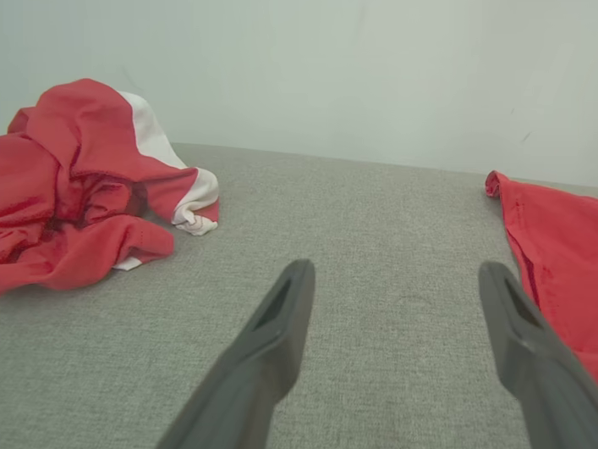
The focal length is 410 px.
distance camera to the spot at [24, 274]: 23.6cm
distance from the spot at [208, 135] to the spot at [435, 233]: 45.9cm
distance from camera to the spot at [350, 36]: 56.5cm
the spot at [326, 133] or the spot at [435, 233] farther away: The spot at [326, 133]
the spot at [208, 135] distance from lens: 67.0cm
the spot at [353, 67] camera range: 58.3cm
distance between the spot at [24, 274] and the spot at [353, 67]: 47.9cm
